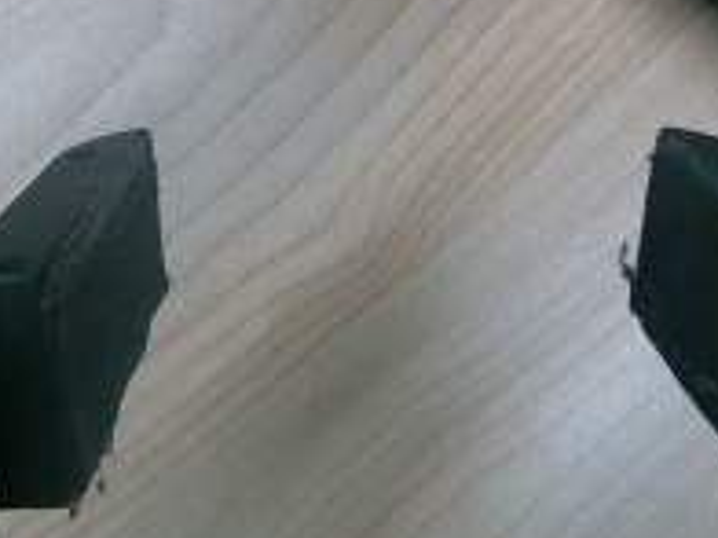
Query: Camera distance of the spot at 426,38?
a) 0.167 meters
b) 0.291 meters
Result: a
Query: What's the camera's distance to the spot at 576,422?
a) 0.160 meters
b) 0.455 meters
c) 0.270 meters
Result: a
Query: In the actual world, the spot at 595,484 is how far from the spot at 346,20?
a) 0.378 meters
b) 0.107 meters
c) 0.710 meters
d) 0.201 meters
Result: b
Query: In this picture, how far from the camera is the spot at 130,159?
a) 0.064 meters
b) 0.043 meters
c) 0.145 meters
d) 0.096 meters
Result: d
Query: What's the camera's distance to the spot at 393,466?
a) 0.157 meters
b) 1.049 meters
c) 0.296 meters
d) 0.557 meters
Result: a
Query: So how far away from us is the spot at 595,484 in this picture?
a) 0.159 meters
b) 0.075 meters
Result: a
Query: How far is the spot at 478,386 from where the picture was taken?
a) 0.077 meters
b) 0.160 meters
Result: b
